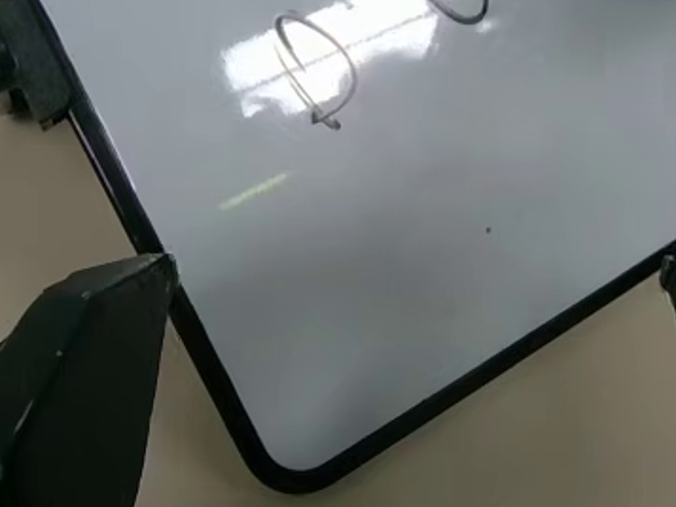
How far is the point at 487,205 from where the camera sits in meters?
0.175

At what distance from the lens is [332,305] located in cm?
16.3

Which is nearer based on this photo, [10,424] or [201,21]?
[10,424]

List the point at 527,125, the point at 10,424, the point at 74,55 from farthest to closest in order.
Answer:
the point at 527,125 > the point at 74,55 > the point at 10,424

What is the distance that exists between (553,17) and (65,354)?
0.504 feet

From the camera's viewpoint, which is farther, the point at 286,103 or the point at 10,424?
the point at 286,103

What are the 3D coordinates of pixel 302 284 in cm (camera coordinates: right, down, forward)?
(-0.8, 0.7, 16.1)

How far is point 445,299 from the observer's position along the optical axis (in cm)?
17.0

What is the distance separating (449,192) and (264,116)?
46 mm

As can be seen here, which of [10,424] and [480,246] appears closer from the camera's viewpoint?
[10,424]

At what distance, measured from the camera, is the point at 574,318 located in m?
0.180

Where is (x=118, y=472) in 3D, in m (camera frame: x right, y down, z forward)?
(-0.024, 0.024, 0.083)

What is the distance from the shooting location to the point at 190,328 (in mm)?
154

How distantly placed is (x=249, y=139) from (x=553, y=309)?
8.2 centimetres

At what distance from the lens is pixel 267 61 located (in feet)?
0.528

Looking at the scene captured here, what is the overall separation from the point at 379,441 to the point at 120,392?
0.089 metres

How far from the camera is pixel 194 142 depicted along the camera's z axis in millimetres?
156

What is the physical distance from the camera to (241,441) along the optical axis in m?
0.156

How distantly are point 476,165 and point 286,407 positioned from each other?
7.0 cm

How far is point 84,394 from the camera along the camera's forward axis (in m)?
0.074

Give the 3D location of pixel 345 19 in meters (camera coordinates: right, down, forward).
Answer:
(0.002, -0.053, 0.166)

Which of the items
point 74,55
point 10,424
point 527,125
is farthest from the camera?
point 527,125
